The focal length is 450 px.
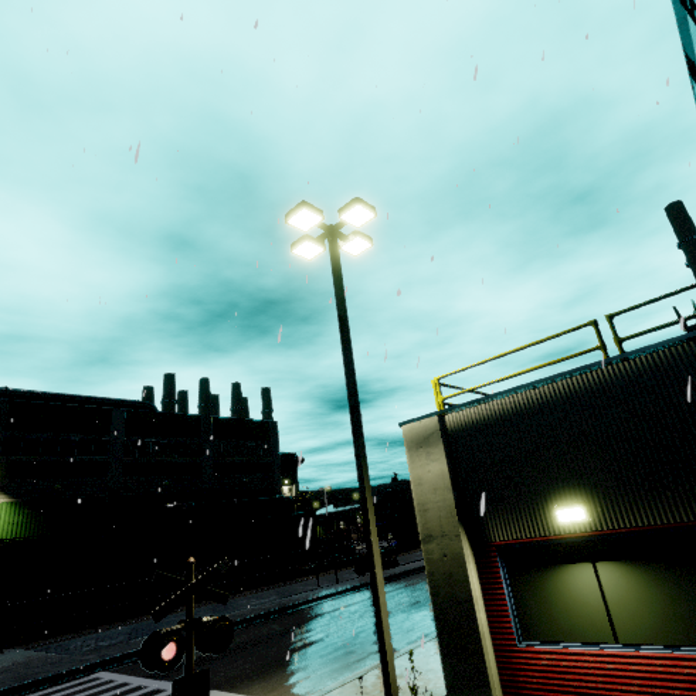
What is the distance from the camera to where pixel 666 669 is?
19.8 ft

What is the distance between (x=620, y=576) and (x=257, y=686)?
961 cm

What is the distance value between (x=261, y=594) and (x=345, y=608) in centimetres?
1265

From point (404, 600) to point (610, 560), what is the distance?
52.6 ft

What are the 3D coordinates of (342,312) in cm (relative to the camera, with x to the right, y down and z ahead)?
(-7, -83, 1037)

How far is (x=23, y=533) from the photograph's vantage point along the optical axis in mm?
32552

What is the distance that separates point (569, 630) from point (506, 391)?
3.81m

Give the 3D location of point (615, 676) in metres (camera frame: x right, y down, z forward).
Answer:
(3.87, 4.70, 6.43)

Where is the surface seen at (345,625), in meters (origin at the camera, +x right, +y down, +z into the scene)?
(0.00, 10.35, 17.34)

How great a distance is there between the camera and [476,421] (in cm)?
863

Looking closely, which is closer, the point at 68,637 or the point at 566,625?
the point at 566,625

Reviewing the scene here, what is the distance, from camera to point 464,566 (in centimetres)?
809

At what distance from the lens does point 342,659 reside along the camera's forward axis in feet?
42.4

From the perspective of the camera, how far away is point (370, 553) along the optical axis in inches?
339

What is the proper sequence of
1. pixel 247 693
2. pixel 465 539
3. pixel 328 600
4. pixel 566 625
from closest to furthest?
pixel 566 625
pixel 465 539
pixel 247 693
pixel 328 600

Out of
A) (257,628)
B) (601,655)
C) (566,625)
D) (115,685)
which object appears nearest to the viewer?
(601,655)

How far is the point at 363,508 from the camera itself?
893cm

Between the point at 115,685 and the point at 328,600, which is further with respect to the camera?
the point at 328,600

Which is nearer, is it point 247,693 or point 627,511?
point 627,511

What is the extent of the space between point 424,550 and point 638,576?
11.7 ft

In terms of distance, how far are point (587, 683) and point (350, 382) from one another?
630 centimetres

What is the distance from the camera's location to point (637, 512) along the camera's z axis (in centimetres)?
657

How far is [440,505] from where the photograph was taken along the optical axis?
28.3ft
